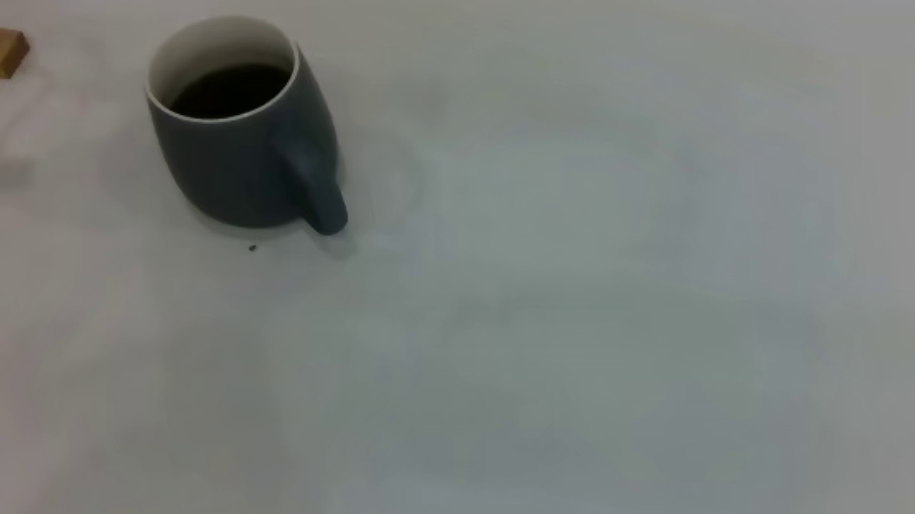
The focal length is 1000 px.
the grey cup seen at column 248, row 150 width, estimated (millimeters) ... 92
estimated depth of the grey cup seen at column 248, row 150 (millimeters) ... 535
